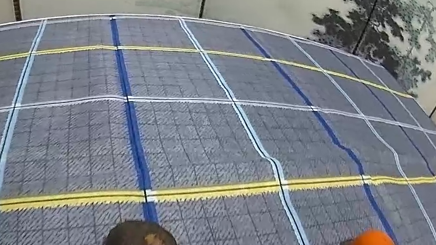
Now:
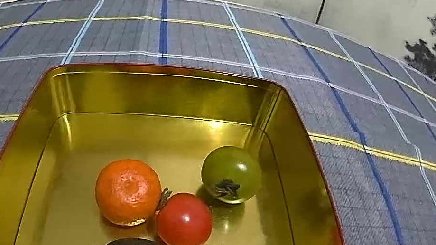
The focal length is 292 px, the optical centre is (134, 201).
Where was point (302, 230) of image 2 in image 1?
out of view
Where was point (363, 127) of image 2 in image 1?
[163, 156]
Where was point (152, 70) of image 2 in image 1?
out of view
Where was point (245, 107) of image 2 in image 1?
out of view
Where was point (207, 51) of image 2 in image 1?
out of view
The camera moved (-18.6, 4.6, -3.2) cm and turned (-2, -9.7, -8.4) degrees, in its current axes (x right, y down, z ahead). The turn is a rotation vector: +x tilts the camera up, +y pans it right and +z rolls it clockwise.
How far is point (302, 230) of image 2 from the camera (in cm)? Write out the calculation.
Match in image 1: out of view, so can't triangulate
Estimated depth: about 15.5 cm
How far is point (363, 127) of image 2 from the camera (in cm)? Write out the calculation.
Match in image 1: (163, 156)
Lens distortion: too large to triangulate
Estimated depth: about 23.6 cm
